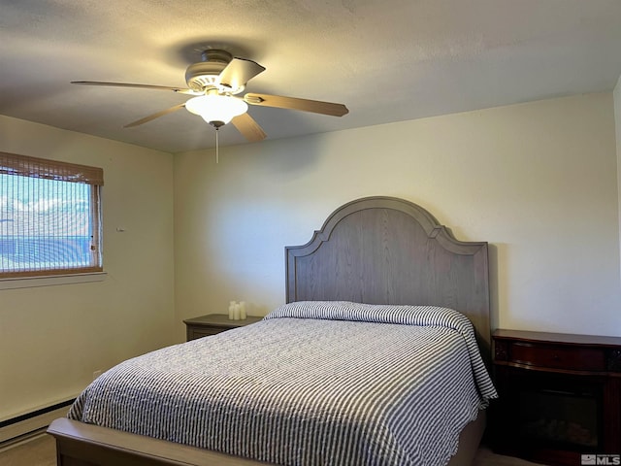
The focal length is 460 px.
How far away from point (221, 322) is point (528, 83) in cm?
283

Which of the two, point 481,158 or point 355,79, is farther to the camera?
point 481,158

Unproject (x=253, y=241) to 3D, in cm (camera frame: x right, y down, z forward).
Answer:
(-52, 8, 424)

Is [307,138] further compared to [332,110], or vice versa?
[307,138]

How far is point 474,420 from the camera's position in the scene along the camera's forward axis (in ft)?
8.71

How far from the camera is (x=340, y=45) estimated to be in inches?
85.6

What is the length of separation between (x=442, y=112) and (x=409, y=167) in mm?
471

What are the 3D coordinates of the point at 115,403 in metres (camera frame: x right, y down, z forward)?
(-0.84, 0.74, 2.00)

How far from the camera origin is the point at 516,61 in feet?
7.91

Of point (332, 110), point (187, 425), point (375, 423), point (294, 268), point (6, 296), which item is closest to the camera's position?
point (375, 423)

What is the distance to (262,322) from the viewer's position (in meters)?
3.29

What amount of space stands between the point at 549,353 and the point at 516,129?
4.95ft

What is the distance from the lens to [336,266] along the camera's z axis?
3.73 metres

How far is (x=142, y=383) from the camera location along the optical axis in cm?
198

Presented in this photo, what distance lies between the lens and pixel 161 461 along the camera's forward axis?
175 cm

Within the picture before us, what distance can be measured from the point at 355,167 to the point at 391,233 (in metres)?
0.64

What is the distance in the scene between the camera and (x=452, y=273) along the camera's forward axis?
3301mm

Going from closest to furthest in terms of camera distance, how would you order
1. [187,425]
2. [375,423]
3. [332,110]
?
1. [375,423]
2. [187,425]
3. [332,110]

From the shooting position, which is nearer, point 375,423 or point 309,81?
point 375,423

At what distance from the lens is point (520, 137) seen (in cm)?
320

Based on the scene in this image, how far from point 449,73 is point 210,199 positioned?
8.68 feet

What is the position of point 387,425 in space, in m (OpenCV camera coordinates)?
(0.26, 0.64, 1.54)

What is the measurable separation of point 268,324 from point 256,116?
1.49 meters
